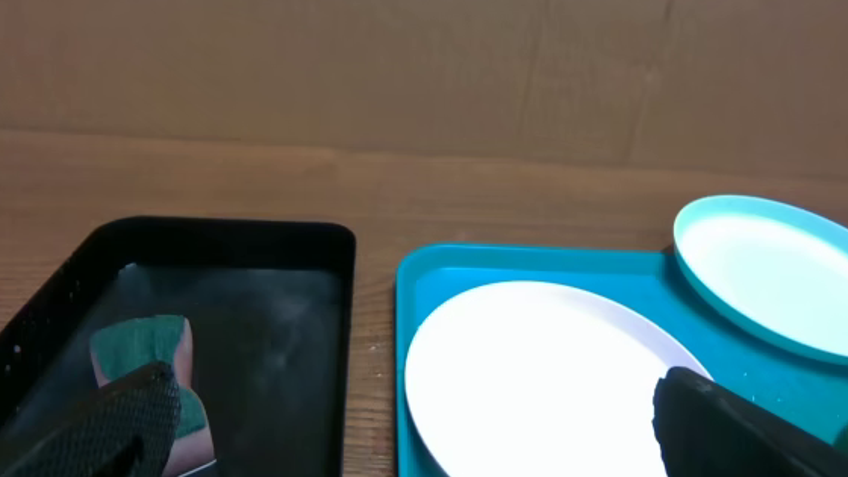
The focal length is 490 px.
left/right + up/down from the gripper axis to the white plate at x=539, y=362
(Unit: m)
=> Right by 0.079 metres, then down by 0.155 metres.
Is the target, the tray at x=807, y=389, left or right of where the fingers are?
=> Right.
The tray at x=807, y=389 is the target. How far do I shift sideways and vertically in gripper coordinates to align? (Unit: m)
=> Right by 0.256 metres, then down by 0.173 metres.
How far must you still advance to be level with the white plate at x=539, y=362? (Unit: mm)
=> Approximately 174 millimetres.
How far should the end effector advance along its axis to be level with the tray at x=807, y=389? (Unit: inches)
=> Approximately 6.6 inches.
